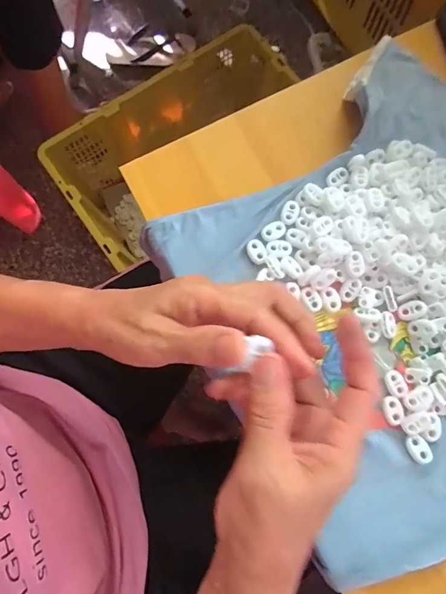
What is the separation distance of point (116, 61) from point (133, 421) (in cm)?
91.1

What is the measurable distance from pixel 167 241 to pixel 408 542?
1.009ft

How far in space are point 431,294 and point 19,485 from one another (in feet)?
1.090

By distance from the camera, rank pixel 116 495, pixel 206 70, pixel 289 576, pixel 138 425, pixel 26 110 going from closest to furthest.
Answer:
1. pixel 289 576
2. pixel 116 495
3. pixel 138 425
4. pixel 206 70
5. pixel 26 110

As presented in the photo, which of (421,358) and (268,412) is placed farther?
(421,358)

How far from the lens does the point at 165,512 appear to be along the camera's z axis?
460 millimetres

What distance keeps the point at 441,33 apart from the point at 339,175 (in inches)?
7.88

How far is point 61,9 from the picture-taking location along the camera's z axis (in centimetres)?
105.4

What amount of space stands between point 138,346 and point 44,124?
1007 millimetres

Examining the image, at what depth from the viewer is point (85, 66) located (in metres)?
0.957

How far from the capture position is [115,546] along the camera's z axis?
0.329 metres

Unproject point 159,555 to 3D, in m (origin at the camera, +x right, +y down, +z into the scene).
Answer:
(-0.072, 0.293, 0.437)

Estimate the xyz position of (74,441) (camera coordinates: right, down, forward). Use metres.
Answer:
(-0.132, 0.129, 0.342)

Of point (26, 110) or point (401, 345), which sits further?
point (26, 110)

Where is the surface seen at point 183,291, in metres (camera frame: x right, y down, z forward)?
(-0.024, -0.003, 0.232)

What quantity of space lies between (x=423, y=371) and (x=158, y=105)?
0.705 metres

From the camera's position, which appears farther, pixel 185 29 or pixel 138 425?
pixel 185 29

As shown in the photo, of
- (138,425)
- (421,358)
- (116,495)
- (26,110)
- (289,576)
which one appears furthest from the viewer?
(26,110)

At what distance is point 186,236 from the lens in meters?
0.350

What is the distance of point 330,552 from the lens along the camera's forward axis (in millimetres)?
294

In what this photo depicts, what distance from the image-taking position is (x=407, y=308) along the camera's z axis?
0.325m

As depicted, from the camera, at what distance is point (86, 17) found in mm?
866

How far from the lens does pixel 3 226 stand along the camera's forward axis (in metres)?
0.820
